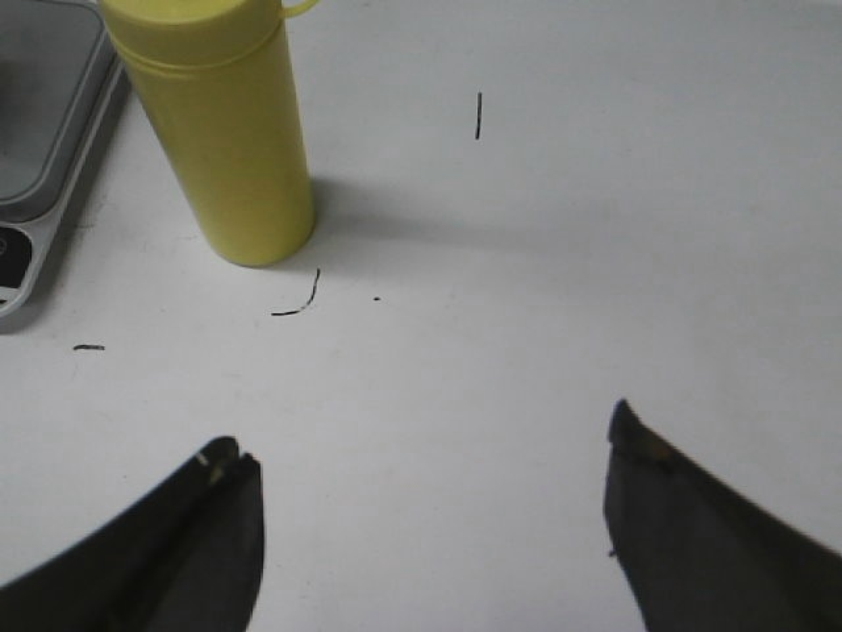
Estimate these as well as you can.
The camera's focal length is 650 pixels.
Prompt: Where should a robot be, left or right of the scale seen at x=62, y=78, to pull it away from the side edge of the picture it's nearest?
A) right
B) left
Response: A) right

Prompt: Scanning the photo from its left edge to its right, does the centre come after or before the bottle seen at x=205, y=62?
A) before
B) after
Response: B) after

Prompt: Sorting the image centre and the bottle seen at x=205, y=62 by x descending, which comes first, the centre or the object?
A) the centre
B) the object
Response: A) the centre

